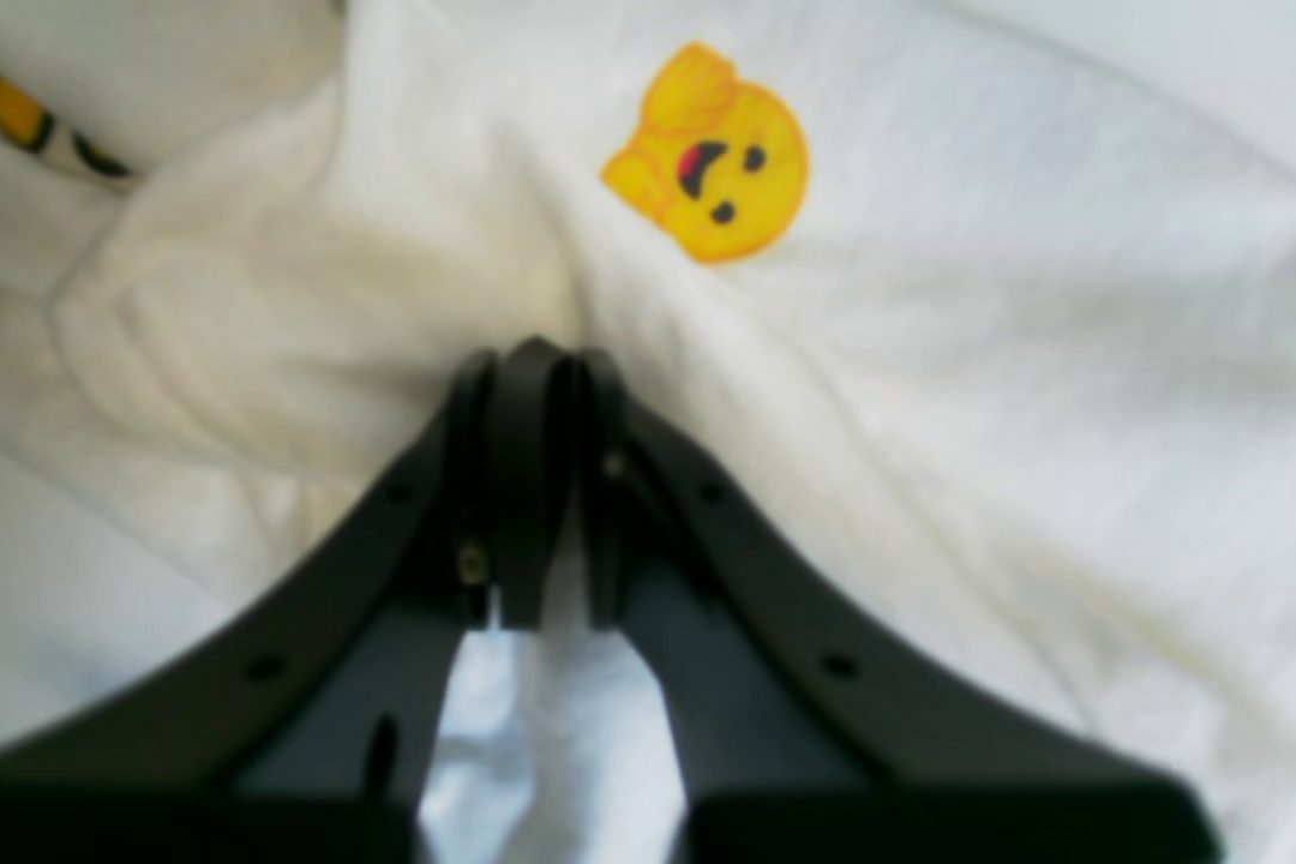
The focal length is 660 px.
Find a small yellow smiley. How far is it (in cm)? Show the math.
Location: (713, 163)
Edges: (642, 109), (793, 219)
Span in pixels = sqrt((793 - 642)^2 + (219 - 109)^2) = 187 px
Real span: about 3.4 cm
Depth = focal length * real span / span in pixels = 660 * 3.4 / 187 = 12.0 cm
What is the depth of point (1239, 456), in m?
0.11
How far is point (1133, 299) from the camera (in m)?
0.11
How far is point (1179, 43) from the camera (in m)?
0.11
